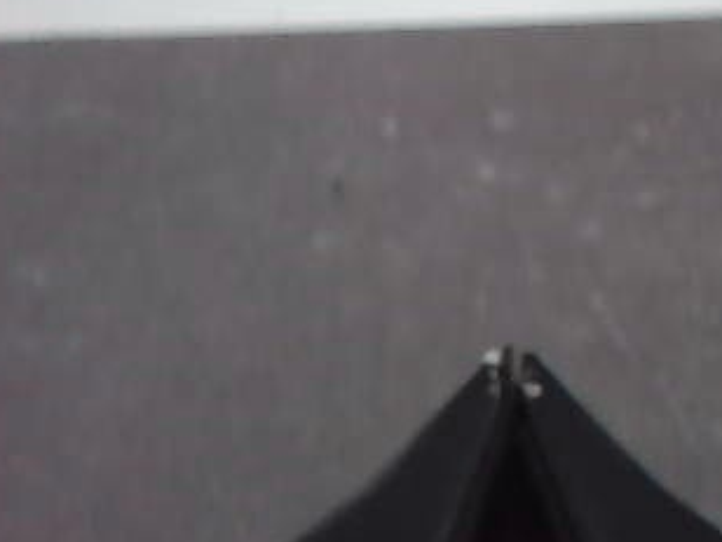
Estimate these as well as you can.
Find out if point column 716, row 43 is farther than 100 centimetres from the camera
Answer:
No
Can you tell how far point column 561, row 540 is from the camera? [cm]
Answer:
9.1
How far apart are point column 669, row 475 and point column 301, row 1 in real space, point to point? [cm]
Answer:
50.0
Say which is more distant from the camera: point column 301, row 1 or point column 669, row 475.
Answer:
point column 301, row 1
which is deeper point column 582, row 184 or point column 151, row 95
Answer:
point column 151, row 95
